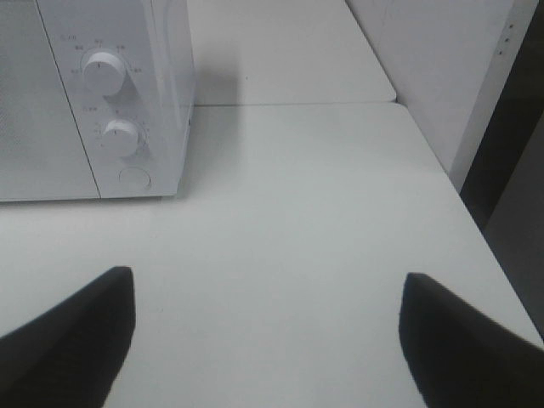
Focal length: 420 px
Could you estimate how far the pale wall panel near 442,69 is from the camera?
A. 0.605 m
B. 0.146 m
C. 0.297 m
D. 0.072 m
A. 0.605 m
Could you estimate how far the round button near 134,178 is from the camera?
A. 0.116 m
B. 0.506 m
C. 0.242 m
B. 0.506 m
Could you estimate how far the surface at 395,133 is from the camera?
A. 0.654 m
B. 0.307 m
A. 0.654 m
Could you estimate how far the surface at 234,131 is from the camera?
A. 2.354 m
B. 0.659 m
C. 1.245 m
B. 0.659 m
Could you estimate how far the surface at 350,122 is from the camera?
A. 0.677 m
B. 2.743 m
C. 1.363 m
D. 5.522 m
A. 0.677 m
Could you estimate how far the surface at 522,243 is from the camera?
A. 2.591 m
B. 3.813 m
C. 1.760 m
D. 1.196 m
D. 1.196 m
